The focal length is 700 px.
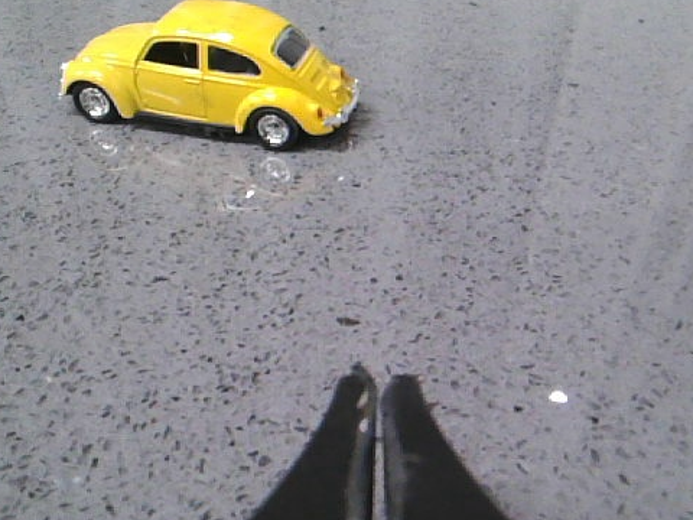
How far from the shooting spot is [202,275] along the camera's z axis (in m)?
0.21

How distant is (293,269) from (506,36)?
20.5cm

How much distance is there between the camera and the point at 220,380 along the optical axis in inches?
6.94

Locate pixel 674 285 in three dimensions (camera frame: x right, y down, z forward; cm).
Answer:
(9.6, 0.7, 20.5)

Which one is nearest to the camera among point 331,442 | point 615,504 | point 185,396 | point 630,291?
point 331,442

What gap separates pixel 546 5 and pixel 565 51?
6.4cm

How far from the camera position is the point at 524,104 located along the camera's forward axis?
29.1 centimetres

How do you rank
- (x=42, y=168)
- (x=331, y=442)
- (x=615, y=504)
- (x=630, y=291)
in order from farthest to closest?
(x=42, y=168) → (x=630, y=291) → (x=615, y=504) → (x=331, y=442)

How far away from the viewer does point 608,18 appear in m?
0.37

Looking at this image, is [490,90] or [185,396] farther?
[490,90]

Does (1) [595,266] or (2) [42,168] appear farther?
(2) [42,168]

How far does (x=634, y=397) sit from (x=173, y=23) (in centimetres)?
19.4

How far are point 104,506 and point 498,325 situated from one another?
10.4 cm

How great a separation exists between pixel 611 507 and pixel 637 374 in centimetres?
4.0

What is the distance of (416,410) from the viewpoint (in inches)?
3.91

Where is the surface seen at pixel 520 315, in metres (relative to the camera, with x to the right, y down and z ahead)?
(0.048, 0.015, 0.195)

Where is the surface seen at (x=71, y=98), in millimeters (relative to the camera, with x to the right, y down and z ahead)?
(-110, -65, 287)

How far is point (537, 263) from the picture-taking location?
212 mm

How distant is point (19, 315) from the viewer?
0.633 ft

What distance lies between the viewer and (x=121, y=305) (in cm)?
19.6

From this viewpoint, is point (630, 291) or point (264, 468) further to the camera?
point (630, 291)

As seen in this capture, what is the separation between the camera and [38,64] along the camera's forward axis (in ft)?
1.02

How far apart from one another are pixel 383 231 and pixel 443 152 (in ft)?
0.18
